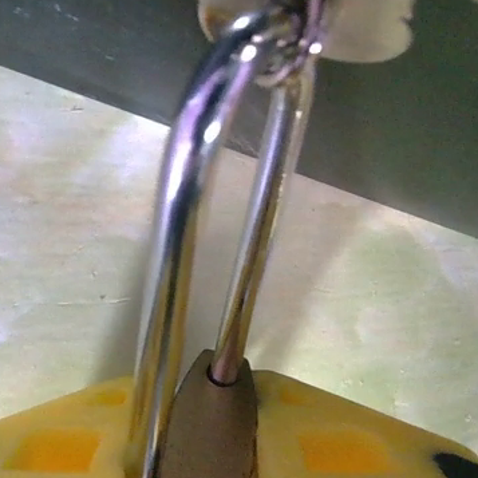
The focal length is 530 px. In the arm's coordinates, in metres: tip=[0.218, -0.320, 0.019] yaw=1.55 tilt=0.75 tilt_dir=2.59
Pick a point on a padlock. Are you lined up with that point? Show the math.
Padlock: at (212, 443)
Spot straight below the gripper: (197, 366)
Error right in the image ≈ -0.009 m (measured parallel to the ground, though from here the point appears right of the landing spot)
Error up in the image ≈ -0.005 m
Image right, in the arm's axes = (cos(yaw), sin(yaw)) = (cos(1.55), sin(1.55)) = (0.021, 1.000)
Image up, in the arm's axes = (-sin(yaw), cos(yaw)) = (-1.000, 0.021)
Move = error right · image right + error up · image up = -0.009 · (0.021, 1.000) + (-0.005) · (-1.000, 0.021) = (0.005, -0.009) m
New position = tip + move = (0.218, -0.320) + (0.005, -0.009) = (0.223, -0.329) m
Distance to move = √(0.005² + (-0.009)²) = 0.010 m
Lined up (within 0.02 m)? 0.010 < 0.02, so yes
